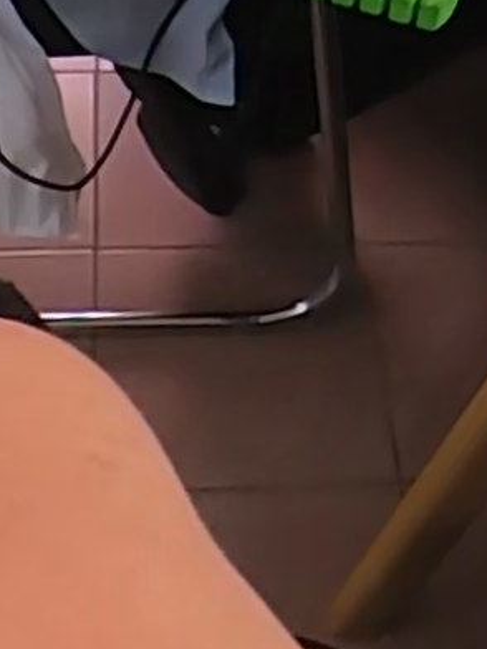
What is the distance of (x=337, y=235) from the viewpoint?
137.2 cm

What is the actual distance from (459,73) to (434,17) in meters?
0.80

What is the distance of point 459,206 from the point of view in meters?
1.27

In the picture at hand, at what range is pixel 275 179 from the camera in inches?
54.45

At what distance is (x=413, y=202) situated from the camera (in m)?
1.29

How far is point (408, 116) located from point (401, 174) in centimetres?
8.1

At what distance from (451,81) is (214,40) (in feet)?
1.24

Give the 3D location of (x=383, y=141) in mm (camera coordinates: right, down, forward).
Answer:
(167, -218, 1258)

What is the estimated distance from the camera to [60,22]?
3.003 feet

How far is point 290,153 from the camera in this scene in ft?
4.47

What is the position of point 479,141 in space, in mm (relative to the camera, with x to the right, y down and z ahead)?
(270, -209, 1204)

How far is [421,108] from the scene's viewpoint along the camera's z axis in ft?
3.96

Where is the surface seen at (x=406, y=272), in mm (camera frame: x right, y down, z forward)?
(204, -66, 1339)

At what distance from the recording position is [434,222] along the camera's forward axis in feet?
4.24

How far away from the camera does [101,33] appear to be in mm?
936
